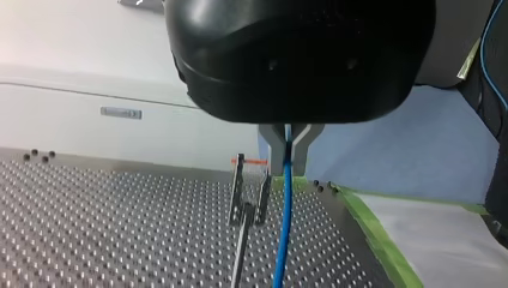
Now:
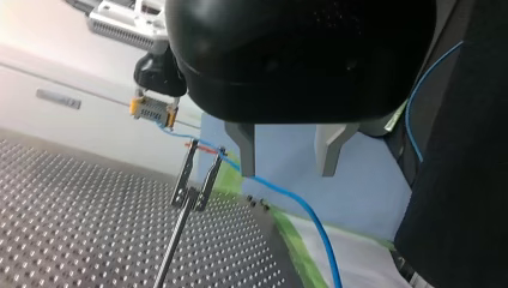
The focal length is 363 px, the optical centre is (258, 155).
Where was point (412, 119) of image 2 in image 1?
[488, 61]
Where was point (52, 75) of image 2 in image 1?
[110, 91]
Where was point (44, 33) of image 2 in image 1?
[97, 51]
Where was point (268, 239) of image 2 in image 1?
[341, 227]
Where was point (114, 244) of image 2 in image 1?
[186, 258]
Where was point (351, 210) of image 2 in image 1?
[430, 176]
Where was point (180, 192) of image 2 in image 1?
[236, 210]
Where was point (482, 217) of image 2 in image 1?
out of view
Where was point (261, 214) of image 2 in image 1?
[331, 199]
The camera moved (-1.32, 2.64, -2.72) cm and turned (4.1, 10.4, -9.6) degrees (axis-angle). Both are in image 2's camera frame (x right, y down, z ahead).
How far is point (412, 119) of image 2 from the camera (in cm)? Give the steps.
In image 1: (488, 61)
Lens distortion: small
Corrected for the turn = (488, 61) rotated by (-4.1, -10.4, 9.6) degrees = (411, 126)
Parallax in y = 126 − 119 = 7 px, too small to triangulate
Estimated depth ≈ 120.6 cm
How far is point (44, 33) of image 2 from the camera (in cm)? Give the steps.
In image 1: (97, 51)
Lens distortion: small
Corrected for the turn = (97, 51) rotated by (-4.1, -10.4, 9.6) degrees = (35, 37)
Parallax in x = 35 − 44 = -9 px, too small to triangulate
Estimated depth ≈ 122.8 cm
